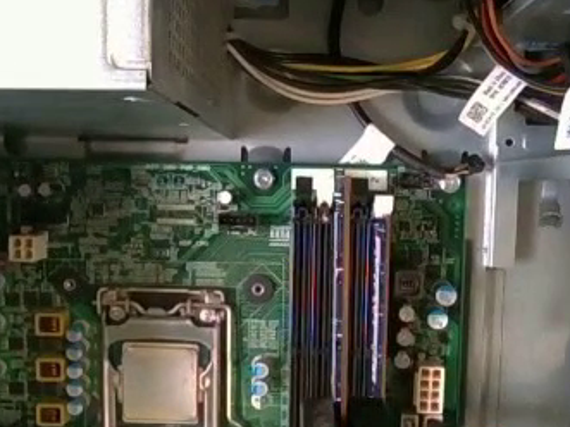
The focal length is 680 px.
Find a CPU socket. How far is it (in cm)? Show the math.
Pixel: (169, 334)
Endpoints: (104, 371), (226, 371)
Size in pixels = 226 - 104 = 122 px
Physical size ~ 4.8 cm
Distance from the camera = focal length * physical size / size in pixels = 680 * 4.8 / 122 = 26.8 cm
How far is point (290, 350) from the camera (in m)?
0.272
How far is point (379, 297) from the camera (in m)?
0.260
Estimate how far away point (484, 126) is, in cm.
24.3
